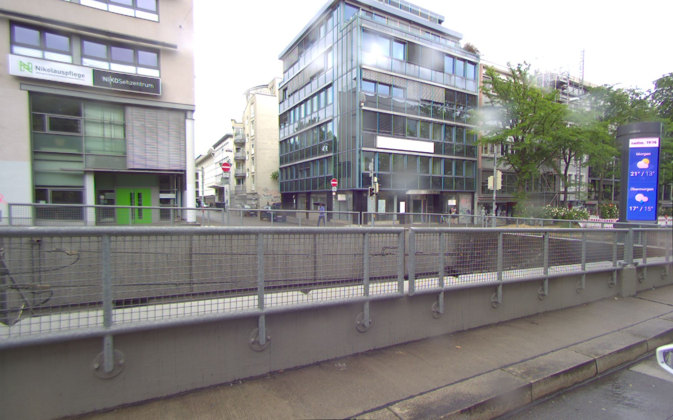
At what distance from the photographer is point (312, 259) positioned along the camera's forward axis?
1183 centimetres

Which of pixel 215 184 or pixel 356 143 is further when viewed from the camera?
pixel 215 184

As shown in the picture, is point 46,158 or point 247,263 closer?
point 247,263

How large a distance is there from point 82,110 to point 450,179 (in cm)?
2880

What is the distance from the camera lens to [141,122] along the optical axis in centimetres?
1968

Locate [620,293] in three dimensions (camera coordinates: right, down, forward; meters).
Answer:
(4.80, 1.33, 5.89)

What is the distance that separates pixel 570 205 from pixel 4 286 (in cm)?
4221

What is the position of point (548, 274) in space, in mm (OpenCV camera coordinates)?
(2875, 823, 4746)

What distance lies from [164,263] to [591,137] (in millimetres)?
40138

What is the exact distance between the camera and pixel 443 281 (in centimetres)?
1519

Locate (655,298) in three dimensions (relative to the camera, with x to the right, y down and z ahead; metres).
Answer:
(5.25, 1.37, 5.72)

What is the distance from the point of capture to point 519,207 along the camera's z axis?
31.2 m

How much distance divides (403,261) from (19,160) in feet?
62.1

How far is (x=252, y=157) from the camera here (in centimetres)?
5542

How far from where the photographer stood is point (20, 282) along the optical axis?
26.4 feet

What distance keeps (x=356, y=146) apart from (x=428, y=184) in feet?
27.1

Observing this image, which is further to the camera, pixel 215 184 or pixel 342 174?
pixel 215 184

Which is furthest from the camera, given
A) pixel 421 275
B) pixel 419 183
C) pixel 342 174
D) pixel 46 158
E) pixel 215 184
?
pixel 215 184

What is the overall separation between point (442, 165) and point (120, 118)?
25.4 metres

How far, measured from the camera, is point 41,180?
17.6 m

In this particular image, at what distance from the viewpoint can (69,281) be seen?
846cm

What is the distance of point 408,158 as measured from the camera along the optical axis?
3557cm

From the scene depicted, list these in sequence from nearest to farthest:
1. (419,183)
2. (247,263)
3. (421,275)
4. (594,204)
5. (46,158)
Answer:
(247,263), (421,275), (46,158), (419,183), (594,204)
